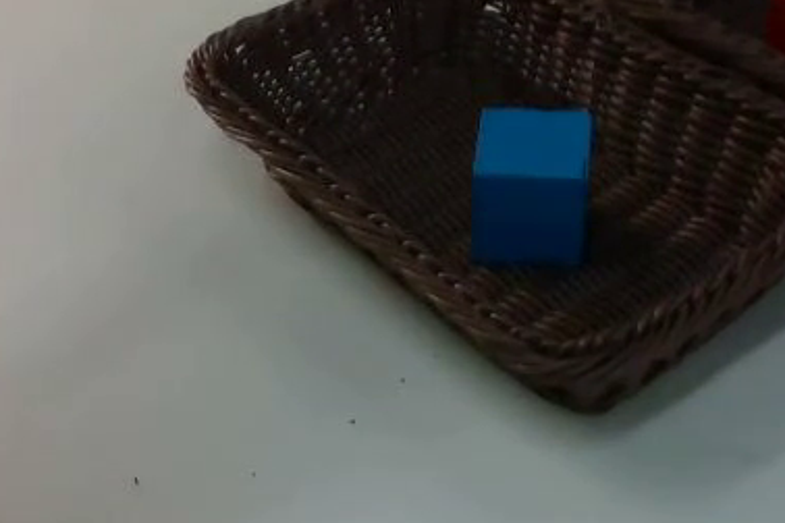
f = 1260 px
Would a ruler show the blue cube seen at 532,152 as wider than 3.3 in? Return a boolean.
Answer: false
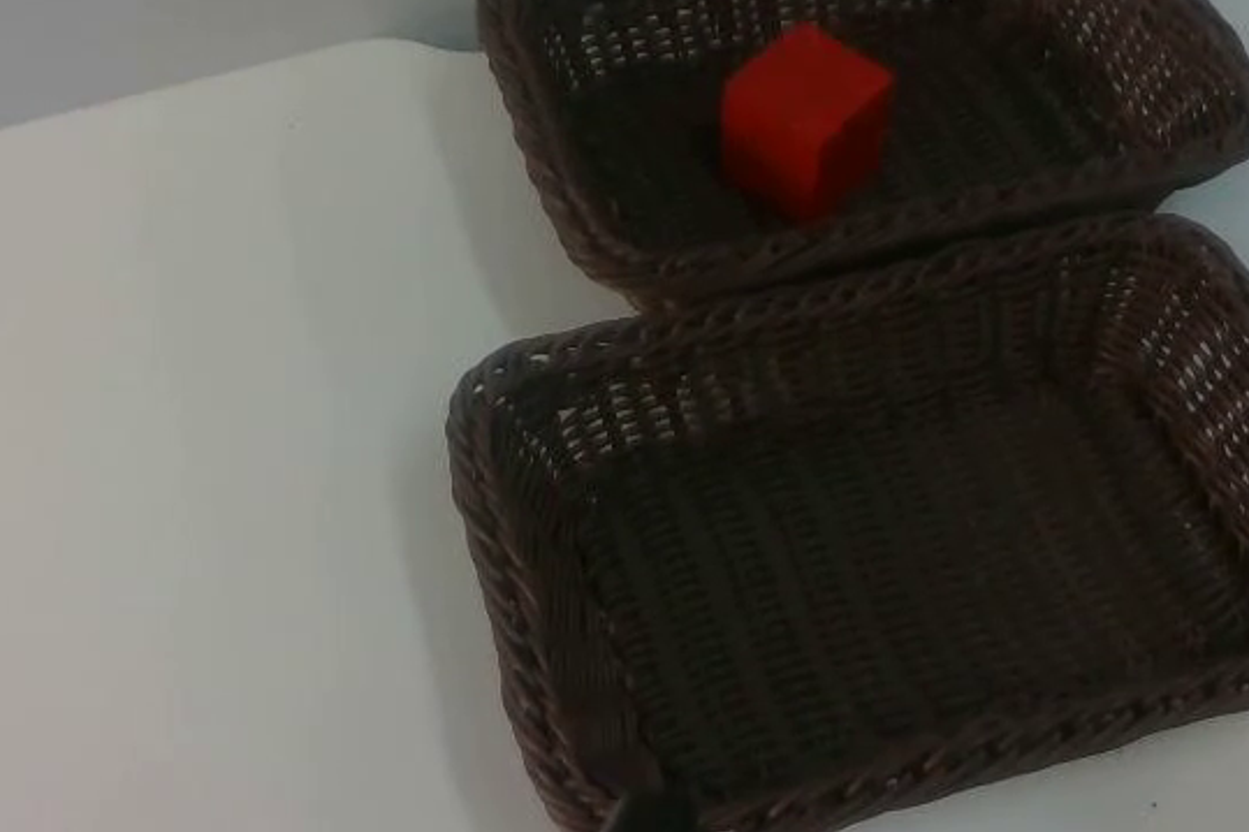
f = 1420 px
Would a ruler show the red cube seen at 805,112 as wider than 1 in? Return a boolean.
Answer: true
